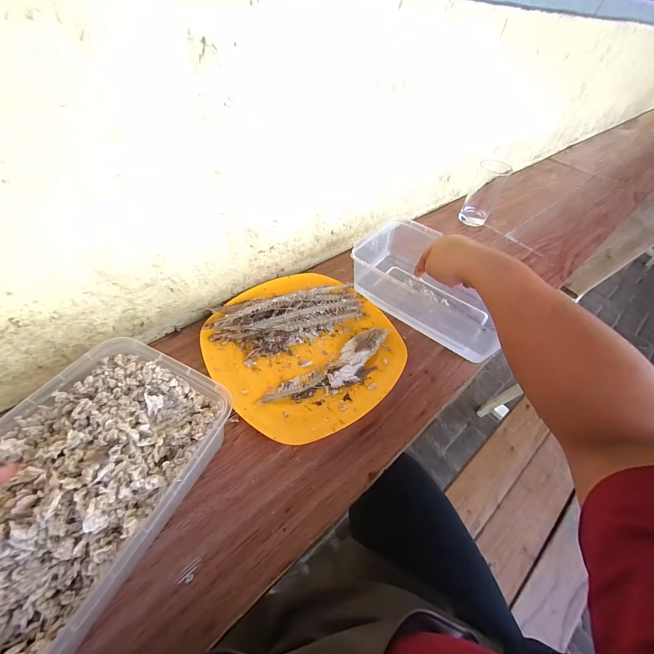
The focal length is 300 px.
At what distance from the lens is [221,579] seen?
25.8 centimetres

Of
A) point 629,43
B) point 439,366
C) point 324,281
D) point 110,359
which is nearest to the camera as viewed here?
point 110,359

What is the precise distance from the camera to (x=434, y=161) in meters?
0.597

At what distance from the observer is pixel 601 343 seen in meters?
0.262

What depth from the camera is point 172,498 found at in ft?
0.744

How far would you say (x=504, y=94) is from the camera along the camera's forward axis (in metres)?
0.617

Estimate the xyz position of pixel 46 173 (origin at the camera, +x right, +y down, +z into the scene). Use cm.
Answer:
(-21.7, -11.9, 23.2)

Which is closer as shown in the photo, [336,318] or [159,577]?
[159,577]

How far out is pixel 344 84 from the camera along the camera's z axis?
0.356 meters

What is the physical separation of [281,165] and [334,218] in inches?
5.82

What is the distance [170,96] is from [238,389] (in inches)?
11.44

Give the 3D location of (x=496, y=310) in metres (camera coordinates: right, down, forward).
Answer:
(0.192, -0.018, 0.339)

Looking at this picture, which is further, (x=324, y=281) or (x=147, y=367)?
(x=324, y=281)

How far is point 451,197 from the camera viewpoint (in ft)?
2.396

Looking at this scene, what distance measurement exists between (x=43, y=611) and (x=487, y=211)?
853mm

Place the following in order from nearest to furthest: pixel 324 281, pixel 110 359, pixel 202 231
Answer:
1. pixel 110 359
2. pixel 202 231
3. pixel 324 281

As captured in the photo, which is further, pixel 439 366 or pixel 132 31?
pixel 439 366

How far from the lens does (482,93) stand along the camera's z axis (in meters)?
0.569

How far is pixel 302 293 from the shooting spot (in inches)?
17.47

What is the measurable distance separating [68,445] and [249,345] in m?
0.208

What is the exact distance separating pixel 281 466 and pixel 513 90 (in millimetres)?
839

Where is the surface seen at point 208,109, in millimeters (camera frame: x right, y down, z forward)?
(-110, -202, 279)

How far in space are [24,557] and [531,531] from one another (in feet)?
2.517
